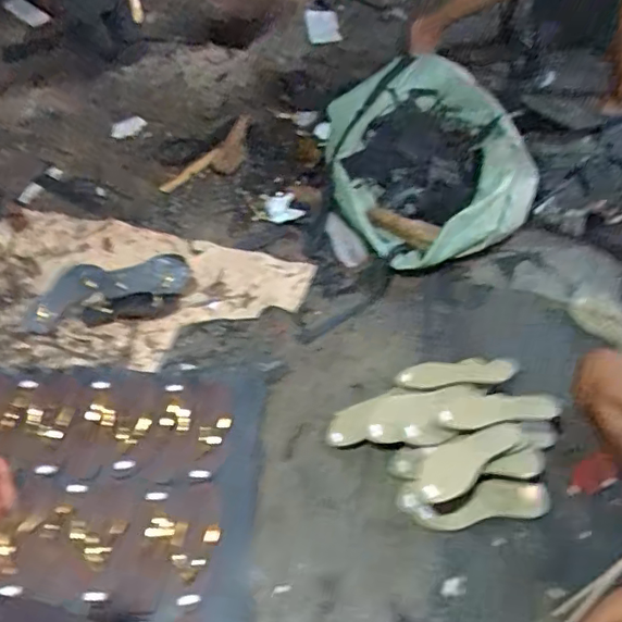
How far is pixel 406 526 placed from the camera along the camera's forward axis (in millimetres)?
1161

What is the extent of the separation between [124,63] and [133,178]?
67.6cm

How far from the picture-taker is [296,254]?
161.3 cm

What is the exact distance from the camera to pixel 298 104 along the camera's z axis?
82.04 inches

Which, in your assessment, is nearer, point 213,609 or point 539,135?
point 213,609

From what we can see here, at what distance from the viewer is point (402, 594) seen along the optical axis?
1.107 m

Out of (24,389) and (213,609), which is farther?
(24,389)

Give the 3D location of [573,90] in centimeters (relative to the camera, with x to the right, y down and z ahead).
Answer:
(86.3, -72.4, 200.1)

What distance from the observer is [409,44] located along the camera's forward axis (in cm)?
234.2

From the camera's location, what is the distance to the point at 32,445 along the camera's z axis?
4.194ft

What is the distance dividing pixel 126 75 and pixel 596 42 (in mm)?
1556

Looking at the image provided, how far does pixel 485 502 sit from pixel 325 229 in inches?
30.89

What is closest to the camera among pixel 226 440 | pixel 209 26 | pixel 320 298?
pixel 226 440

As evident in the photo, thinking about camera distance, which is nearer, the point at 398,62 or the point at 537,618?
the point at 537,618

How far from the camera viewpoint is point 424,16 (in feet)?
7.009

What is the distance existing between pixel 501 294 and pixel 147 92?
1412 millimetres

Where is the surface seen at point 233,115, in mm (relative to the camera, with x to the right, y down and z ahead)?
(-255, -641, 1999)

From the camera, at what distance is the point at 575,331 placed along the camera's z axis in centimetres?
141.5

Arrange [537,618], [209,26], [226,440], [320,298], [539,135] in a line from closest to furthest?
1. [537,618]
2. [226,440]
3. [320,298]
4. [539,135]
5. [209,26]

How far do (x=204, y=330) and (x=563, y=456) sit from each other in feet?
2.766

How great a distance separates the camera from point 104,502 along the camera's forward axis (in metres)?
1.210

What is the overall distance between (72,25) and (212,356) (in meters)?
1.690

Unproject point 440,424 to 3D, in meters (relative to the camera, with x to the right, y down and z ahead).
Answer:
(0.257, 0.225, 1.203)
